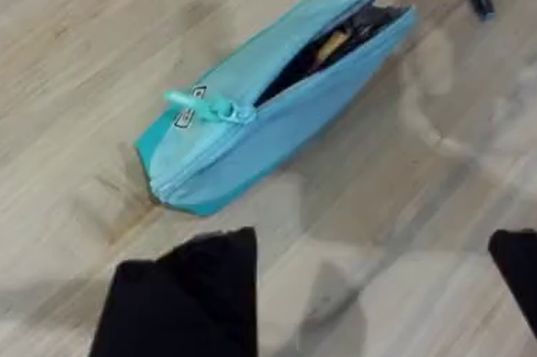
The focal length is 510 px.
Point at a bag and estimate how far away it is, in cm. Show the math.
Location: (264, 100)
Endpoints: (241, 46), (309, 136)
Span in the image = sqrt((309 - 241)^2 + (136 - 46)^2) = 113 px
True span: about 7.7 cm
Depth = focal length * true span / span in the image = 510 * 7.7 / 113 = 34.8 cm
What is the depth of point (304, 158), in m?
0.413
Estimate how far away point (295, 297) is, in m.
0.386
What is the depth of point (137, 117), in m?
0.385
